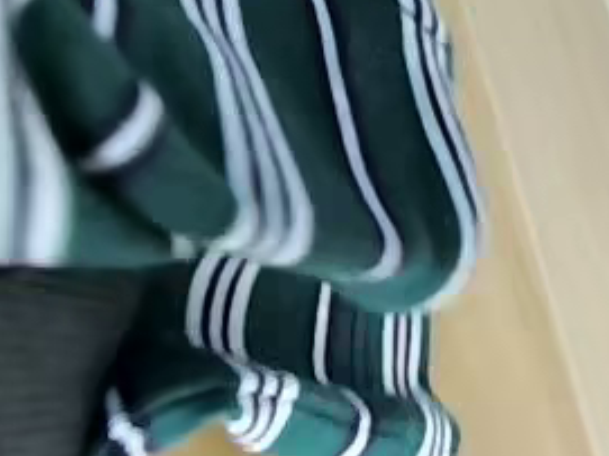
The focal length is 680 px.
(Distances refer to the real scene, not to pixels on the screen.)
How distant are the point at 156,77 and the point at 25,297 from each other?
0.040 meters

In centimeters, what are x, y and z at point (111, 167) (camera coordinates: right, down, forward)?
(-2.0, -0.6, 7.5)

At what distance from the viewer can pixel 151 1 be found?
106mm

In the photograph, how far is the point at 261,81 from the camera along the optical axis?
0.382 feet

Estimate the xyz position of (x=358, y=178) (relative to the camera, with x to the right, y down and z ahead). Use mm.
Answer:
(10, -9, 120)

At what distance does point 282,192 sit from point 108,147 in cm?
3.3

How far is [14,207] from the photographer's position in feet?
0.221

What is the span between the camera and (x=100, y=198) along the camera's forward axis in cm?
7.4

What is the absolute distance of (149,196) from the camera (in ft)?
0.258

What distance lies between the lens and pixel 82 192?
0.238 ft

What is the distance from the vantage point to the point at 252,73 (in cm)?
11.5

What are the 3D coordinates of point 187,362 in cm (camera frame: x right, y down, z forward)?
(-1.6, 1.8, 9.9)

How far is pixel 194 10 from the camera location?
0.114 meters

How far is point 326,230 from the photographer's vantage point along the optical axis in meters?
0.108
